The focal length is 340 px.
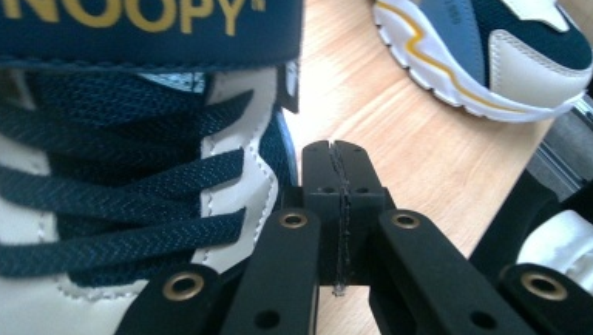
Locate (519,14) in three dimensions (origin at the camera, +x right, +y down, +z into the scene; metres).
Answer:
(0.111, -0.076, 0.164)

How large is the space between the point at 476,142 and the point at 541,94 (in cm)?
4.0

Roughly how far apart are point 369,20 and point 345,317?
6.79 inches

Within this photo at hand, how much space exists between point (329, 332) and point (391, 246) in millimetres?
77

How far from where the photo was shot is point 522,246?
0.898 feet

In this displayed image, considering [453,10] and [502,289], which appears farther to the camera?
[453,10]

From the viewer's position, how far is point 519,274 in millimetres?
59

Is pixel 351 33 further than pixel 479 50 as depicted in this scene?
Yes

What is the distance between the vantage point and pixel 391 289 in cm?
7.4

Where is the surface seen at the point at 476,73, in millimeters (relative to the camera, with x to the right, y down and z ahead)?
(96, -50, 176)

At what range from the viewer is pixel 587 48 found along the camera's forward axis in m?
0.17

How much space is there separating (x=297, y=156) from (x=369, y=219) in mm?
75

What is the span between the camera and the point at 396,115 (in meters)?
0.18

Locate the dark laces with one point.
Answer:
(98, 175)

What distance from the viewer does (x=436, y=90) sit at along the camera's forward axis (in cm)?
19.1

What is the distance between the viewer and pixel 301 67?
6.99 inches

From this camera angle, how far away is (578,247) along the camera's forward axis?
0.28m
